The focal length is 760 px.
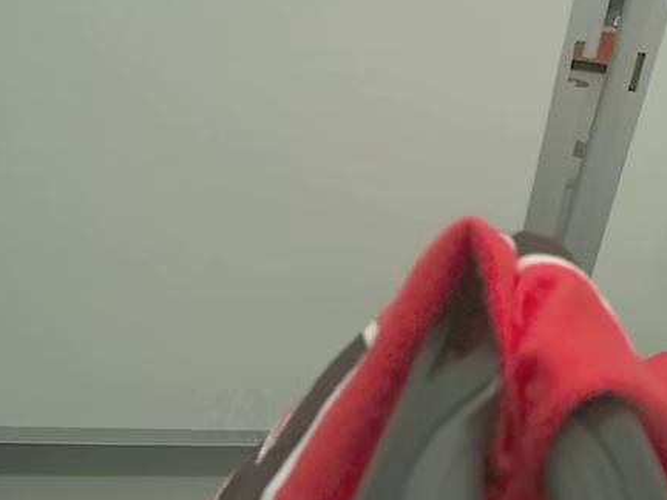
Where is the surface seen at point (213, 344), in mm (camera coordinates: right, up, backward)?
(-108, -88, -750)

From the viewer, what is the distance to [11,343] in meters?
0.747

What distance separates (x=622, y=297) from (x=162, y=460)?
51.1 cm

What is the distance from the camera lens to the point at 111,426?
0.794 metres

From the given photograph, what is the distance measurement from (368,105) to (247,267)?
186 mm

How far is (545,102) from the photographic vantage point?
0.637m

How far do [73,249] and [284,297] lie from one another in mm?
183

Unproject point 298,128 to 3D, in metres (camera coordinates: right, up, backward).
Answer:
(-0.028, 0.101, -0.647)

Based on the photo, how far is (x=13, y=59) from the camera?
2.034 feet

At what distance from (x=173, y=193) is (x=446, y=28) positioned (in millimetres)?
269

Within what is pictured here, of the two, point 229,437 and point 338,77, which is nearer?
point 338,77

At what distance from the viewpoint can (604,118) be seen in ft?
2.118

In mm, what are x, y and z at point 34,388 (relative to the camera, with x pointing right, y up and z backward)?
(-270, -126, -771)

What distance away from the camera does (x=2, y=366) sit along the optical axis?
2.486 ft

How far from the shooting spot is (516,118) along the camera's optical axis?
2.104ft

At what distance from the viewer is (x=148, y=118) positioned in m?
0.642

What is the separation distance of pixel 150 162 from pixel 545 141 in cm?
33.8

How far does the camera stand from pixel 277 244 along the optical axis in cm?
70.0

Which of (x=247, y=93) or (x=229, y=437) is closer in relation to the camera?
(x=247, y=93)

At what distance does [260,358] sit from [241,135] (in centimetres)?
22.7
